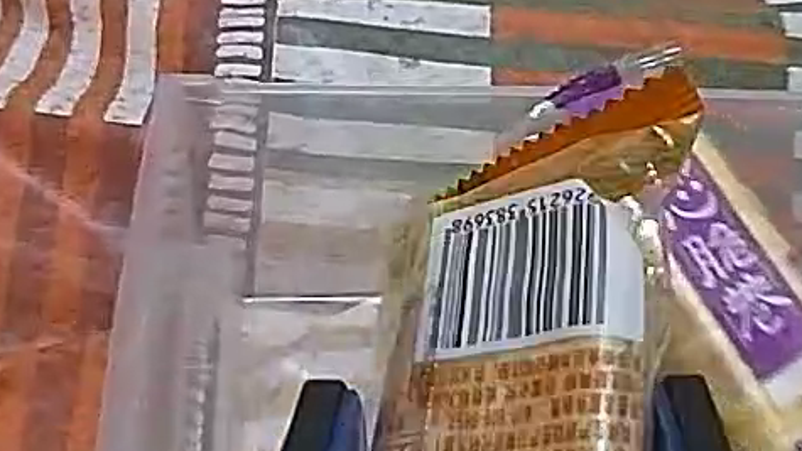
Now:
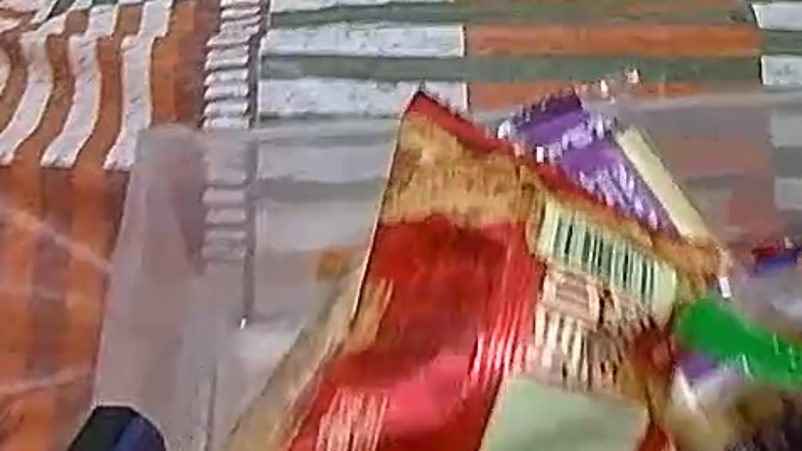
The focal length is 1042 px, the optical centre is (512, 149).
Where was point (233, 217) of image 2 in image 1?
[240, 184]
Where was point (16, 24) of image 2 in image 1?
out of view
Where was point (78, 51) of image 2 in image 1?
out of view
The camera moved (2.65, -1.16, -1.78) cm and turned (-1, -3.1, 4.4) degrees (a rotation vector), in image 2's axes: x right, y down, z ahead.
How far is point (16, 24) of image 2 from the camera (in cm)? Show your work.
Same point in image 1: out of view, so can't triangulate
Depth ≈ 40.5 cm
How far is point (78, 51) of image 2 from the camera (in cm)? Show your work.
Same point in image 1: out of view, so can't triangulate
Depth ≈ 37.8 cm
